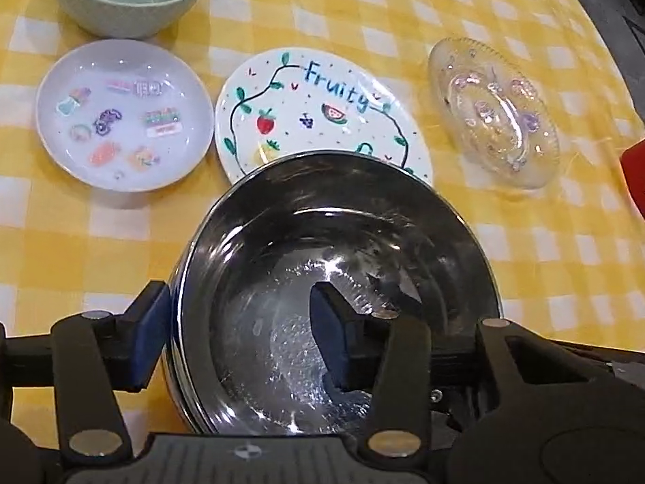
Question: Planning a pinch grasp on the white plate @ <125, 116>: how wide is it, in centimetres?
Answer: Somewhere near 9.6 centimetres.

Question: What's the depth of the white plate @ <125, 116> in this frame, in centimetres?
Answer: I'd estimate 27.1 centimetres.

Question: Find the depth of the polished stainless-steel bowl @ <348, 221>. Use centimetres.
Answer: I'd say 18.5 centimetres.

